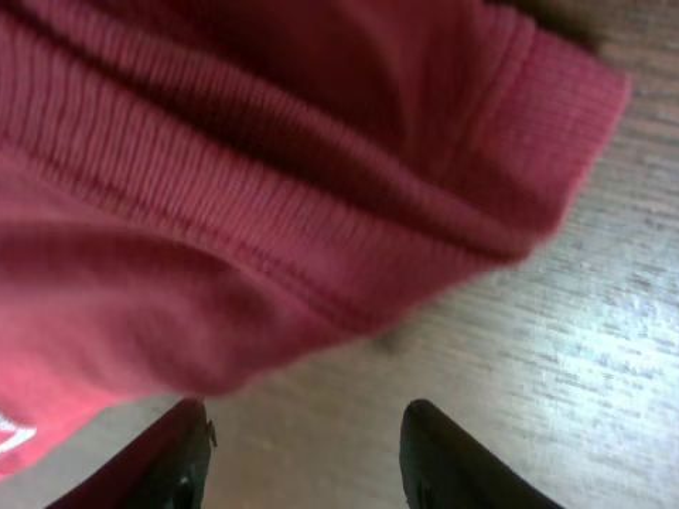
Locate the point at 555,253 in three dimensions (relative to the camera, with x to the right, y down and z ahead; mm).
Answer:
(41, 0, 91)

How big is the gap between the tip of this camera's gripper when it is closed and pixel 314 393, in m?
0.03

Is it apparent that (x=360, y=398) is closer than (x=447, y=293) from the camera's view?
No

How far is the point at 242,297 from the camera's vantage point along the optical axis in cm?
10.0

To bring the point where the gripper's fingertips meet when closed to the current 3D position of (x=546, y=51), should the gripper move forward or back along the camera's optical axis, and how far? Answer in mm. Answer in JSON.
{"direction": "back", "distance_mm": 21}

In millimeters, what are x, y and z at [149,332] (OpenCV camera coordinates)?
(-45, 18, 105)

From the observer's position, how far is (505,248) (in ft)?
0.29

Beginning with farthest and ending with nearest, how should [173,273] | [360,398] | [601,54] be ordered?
[360,398], [173,273], [601,54]

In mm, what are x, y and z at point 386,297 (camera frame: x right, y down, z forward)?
(10, 9, 97)

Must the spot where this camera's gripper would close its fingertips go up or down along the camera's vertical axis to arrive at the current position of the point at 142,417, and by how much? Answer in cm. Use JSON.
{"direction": "down", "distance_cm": 1.9}

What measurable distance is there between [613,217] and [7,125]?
0.11 meters

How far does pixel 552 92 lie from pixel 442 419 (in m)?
0.06

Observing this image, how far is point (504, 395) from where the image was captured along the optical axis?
0.11 m

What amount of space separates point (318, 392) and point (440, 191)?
0.213 feet

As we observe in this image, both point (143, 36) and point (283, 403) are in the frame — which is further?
point (283, 403)

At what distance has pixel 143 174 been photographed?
8.3 centimetres

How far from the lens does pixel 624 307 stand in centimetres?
9.3

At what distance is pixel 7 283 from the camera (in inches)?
3.79

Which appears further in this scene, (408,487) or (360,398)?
(360,398)

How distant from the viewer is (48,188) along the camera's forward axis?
3.39 inches

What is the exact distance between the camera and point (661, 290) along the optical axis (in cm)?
9.0

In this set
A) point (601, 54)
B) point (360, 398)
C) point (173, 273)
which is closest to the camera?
point (601, 54)

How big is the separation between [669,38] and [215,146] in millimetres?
73

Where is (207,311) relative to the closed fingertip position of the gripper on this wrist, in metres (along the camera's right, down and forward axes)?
(-0.022, -0.022, 0.007)

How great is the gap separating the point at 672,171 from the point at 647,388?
0.05 meters

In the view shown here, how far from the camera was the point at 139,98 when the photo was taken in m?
0.08

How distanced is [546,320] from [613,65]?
0.05m
